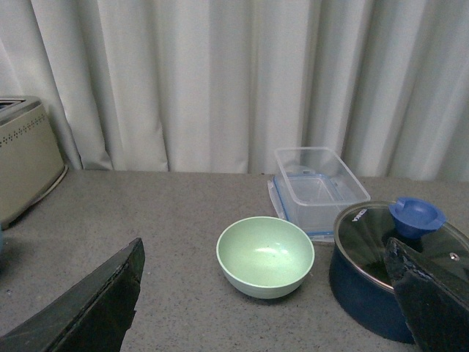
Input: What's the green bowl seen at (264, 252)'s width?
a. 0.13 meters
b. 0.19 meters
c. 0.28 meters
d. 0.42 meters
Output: a
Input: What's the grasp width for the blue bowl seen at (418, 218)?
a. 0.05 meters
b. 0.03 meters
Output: a
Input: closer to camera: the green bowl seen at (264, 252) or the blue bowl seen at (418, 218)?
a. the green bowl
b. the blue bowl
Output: b
